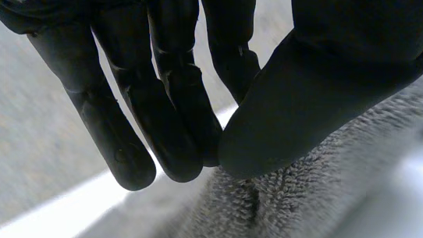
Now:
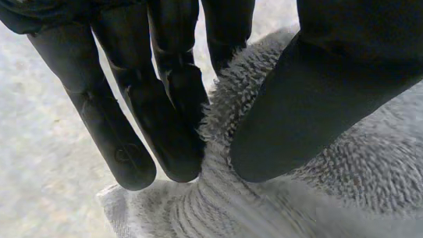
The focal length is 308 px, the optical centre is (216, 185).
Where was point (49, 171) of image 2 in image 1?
[6, 75]
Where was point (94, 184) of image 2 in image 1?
[46, 105]
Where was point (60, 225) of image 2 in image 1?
out of view
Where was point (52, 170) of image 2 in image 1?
[9, 76]
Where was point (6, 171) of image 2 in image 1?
out of view
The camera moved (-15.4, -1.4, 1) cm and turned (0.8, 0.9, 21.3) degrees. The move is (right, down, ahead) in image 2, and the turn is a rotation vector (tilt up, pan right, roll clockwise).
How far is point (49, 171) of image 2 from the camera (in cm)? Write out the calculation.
Match in image 1: (6, 75)
Lens distortion: small
With the camera's turn undone = (6, 75) rotated by (-0.8, -0.9, -21.3) degrees = (-26, 164)
Disparity in x = -26 - 49 = -75 px
Pixels from centre = -26 - 216 = -242 px
Depth = (focal length × move right - pixels from centre × move ahead) / disparity = (308 × (-15.4) - (-242) × 1) / (-75) = (-4743.2 - (-242)) / (-75) = -4501.2 / (-75) = 60.0 cm
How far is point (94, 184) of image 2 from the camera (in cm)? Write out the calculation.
Match in image 1: (46, 105)
Lens distortion: small
With the camera's turn undone = (46, 105) rotated by (-0.8, -0.9, -21.3) degrees = (23, 177)
Disparity in x = 23 - 94 = -71 px
Pixels from centre = 23 - 216 = -193 px
Depth = (focal length × move right - pixels from centre × move ahead) / disparity = (308 × (-15.4) - (-193) × 1) / (-71) = (-4743.2 - (-193)) / (-71) = -4550.2 / (-71) = 64.1 cm
